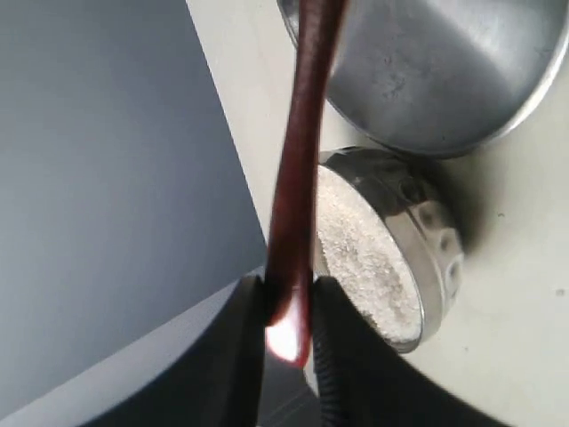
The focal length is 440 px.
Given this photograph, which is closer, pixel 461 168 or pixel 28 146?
pixel 461 168

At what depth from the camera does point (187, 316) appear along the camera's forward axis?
1087 mm

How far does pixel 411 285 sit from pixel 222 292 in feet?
3.04

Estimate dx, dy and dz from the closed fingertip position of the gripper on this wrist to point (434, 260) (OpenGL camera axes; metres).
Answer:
(0.077, -0.003, -0.110)

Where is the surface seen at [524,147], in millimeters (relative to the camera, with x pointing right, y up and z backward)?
(116, 22, -212)

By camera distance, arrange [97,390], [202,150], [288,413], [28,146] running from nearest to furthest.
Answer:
[28,146], [202,150], [97,390], [288,413]

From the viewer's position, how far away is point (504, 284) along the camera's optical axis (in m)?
0.27

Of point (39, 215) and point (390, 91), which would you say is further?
point (39, 215)

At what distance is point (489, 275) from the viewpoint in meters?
0.28

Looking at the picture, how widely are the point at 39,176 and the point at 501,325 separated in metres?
0.76

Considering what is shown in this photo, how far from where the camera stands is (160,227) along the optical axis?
0.94 meters

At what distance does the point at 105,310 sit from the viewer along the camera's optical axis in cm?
95.6

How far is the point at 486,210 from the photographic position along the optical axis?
0.25m

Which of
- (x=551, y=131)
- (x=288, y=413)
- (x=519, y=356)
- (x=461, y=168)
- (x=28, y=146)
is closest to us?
(x=551, y=131)

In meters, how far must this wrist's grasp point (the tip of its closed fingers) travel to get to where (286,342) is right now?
0.008

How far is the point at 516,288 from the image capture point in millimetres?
260

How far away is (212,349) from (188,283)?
1006 millimetres

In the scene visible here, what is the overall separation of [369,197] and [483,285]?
0.11 metres

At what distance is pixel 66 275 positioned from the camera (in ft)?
2.88

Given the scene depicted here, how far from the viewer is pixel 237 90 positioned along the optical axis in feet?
1.67

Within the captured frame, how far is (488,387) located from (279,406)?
4.197 feet

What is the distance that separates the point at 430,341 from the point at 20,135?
705mm

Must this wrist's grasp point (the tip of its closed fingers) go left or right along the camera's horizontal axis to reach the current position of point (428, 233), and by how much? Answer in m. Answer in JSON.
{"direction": "right", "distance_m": 0.075}

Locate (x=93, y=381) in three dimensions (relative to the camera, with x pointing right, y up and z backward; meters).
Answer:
(-0.435, -0.431, -1.017)

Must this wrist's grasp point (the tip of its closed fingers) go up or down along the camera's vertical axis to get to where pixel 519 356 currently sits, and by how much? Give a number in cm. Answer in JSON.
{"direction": "down", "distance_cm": 7.3}

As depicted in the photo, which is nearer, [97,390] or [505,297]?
[505,297]

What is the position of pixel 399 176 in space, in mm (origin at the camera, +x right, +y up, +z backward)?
(66, 10, -250)
